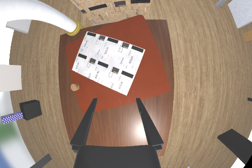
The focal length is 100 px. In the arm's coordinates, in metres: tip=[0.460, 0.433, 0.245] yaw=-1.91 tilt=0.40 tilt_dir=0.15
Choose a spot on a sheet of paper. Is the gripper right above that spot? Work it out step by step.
Sheet of paper: at (108, 61)
Going straight down, the gripper lands at: (127, 85)
Error right in the image: about -0.083 m
Error up in the image: about 0.100 m
Image right, in the arm's axes = (cos(yaw), sin(yaw)) = (cos(-1.91), sin(-1.91)) = (-0.333, -0.943)
Image up, in the arm's axes = (-sin(yaw), cos(yaw)) = (0.943, -0.333)
Move = error right * image right + error up * image up = -0.083 * (-0.333, -0.943) + 0.100 * (0.943, -0.333) = (0.122, 0.045) m
Target = tip + move = (0.460, 0.433) + (0.122, 0.045) = (0.582, 0.478) m
Length of the move = sqrt(0.122^2 + 0.045^2) = 0.130 m
Lined up (within 0.02 m)? 0.130 >= 0.02, so no
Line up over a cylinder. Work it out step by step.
Cylinder: at (75, 87)
Going straight down, the gripper lands at: (127, 85)
Error right in the image: about -0.239 m
Error up in the image: about -0.012 m
Image right, in the arm's axes = (cos(yaw), sin(yaw)) = (cos(-1.91), sin(-1.91)) = (-0.333, -0.943)
Image up, in the arm's axes = (-sin(yaw), cos(yaw)) = (0.943, -0.333)
Move = error right * image right + error up * image up = -0.239 * (-0.333, -0.943) + (-0.012) * (0.943, -0.333) = (0.068, 0.229) m
Target = tip + move = (0.460, 0.433) + (0.068, 0.229) = (0.528, 0.662) m
Length of the move = sqrt(0.068^2 + 0.229^2) = 0.239 m
Lined up already (within 0.02 m)? 0.239 >= 0.02, so no
